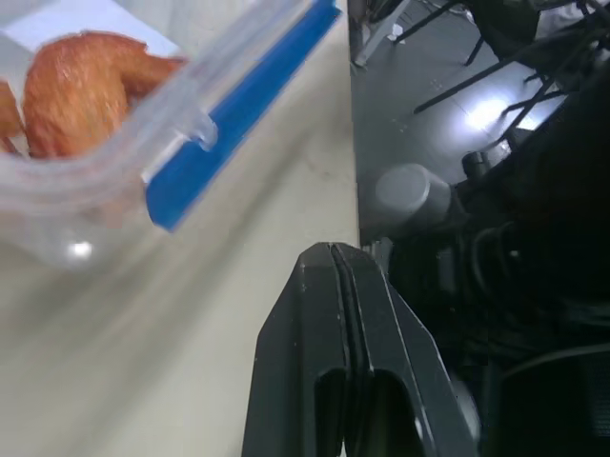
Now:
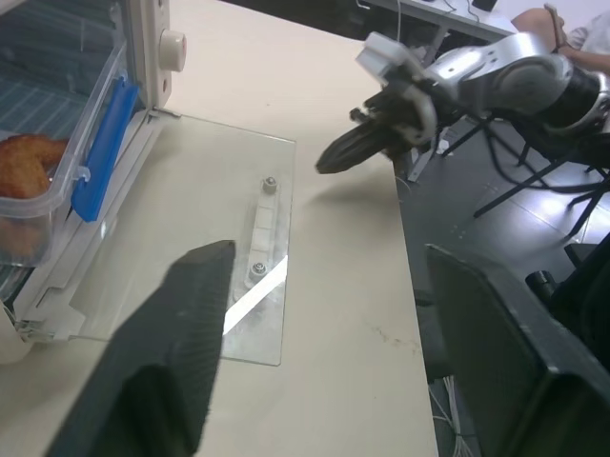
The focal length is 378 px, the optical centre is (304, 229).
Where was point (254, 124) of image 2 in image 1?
out of view
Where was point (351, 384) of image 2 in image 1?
[255, 206]
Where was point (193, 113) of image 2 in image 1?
out of view
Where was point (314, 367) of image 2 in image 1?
hidden
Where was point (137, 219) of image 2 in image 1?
out of view
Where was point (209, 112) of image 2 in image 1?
out of view
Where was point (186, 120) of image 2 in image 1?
out of view
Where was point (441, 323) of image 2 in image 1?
on the gripper
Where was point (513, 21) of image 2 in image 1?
out of view
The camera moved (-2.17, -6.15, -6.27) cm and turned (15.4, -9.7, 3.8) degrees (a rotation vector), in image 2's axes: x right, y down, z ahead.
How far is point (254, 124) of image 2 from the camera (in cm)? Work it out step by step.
Same point in image 1: out of view, so can't triangulate
Estimated depth ≈ 39.6 cm
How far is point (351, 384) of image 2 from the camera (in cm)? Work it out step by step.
Same point in image 1: (255, 206)
Lens distortion: small
With the camera's turn undone = (255, 206) rotated by (-15.4, 9.7, -3.8) degrees = (321, 310)
Disparity in y = 310 − 384 = -74 px
Pixels from centre = 310 − 229 = 81 px
Depth = (focal length × move down − pixels from centre × move ahead) ÷ disparity = (378 × (-6.15) − 81 × (-6.27)) ÷ (-74) = (-2324.7 − (-507.87)) ÷ (-74) = -1816.83 ÷ (-74) = 24.6 cm
